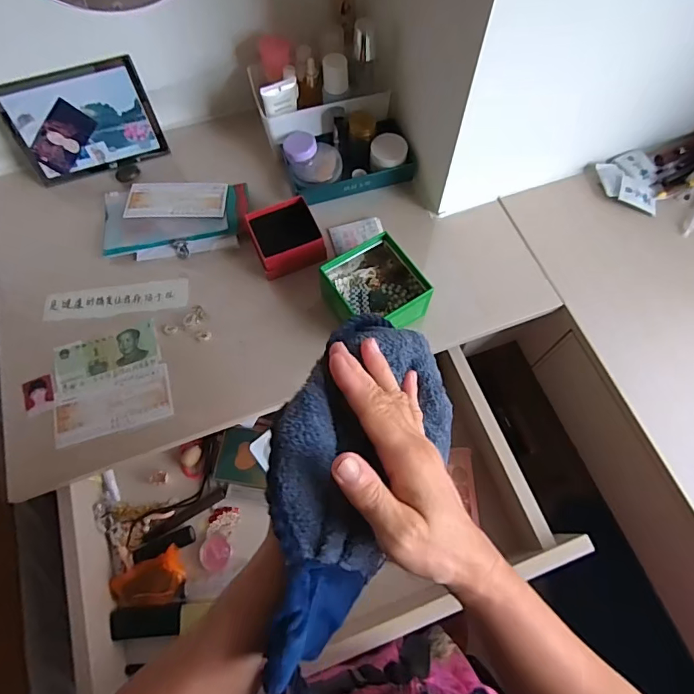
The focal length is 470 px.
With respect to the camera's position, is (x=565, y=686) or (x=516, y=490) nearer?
(x=565, y=686)

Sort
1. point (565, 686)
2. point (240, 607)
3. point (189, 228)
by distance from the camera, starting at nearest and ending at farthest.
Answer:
point (565, 686)
point (240, 607)
point (189, 228)

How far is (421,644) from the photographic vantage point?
51.2 centimetres

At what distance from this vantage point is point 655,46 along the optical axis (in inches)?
27.32

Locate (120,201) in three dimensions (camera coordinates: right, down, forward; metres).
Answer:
(-0.332, -0.214, 0.683)

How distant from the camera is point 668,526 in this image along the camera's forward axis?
1.927 ft

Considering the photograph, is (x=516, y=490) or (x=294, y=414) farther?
(x=516, y=490)

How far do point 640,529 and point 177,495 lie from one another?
63.7 cm

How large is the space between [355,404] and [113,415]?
0.409m

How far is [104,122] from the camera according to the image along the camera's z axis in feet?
2.213

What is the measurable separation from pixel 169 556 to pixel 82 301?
356mm

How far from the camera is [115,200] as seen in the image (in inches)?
26.86

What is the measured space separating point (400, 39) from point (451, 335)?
1.322 feet

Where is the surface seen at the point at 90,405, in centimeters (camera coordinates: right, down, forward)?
(-31.6, 7.1, 58.6)

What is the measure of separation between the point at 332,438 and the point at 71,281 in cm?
72.4

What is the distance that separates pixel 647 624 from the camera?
3.311 ft

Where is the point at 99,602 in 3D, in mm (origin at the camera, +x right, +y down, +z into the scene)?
(-298, 308, 586)

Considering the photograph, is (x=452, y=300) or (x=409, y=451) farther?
(x=452, y=300)

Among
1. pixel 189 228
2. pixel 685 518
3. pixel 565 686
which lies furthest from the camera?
pixel 189 228

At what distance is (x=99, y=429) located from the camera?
57.2cm

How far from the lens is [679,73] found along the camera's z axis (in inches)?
27.39

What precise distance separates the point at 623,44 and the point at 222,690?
93.8cm

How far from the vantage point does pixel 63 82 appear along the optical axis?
627 mm
